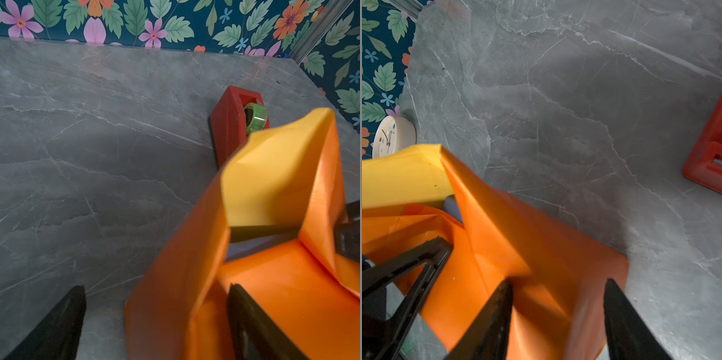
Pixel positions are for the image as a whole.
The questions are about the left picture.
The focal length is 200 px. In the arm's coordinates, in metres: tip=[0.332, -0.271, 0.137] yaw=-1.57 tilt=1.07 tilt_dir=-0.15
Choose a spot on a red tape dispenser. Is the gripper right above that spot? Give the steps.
Red tape dispenser: at (228, 124)
Where the gripper would land: (129, 307)
Gap right in the picture ≈ 0.124 m
Gap up in the picture ≈ 0.218 m
Picture right, in the arm's axes = (cos(yaw), sin(yaw)) = (cos(-1.57), sin(-1.57)) = (0.001, -1.000)
Picture up, in the arm's axes = (-sin(yaw), cos(yaw)) = (1.000, 0.001)
Move = gap right * picture right + gap up * picture up = 0.124 * (0.001, -1.000) + 0.218 * (1.000, 0.001) = (0.218, -0.124) m
New position = tip + move = (0.332, -0.271) + (0.218, -0.124) = (0.550, -0.395) m
Distance to move = sqrt(0.218^2 + (-0.124)^2) = 0.251 m
Lined up (within 0.02 m)? 0.251 >= 0.02, so no
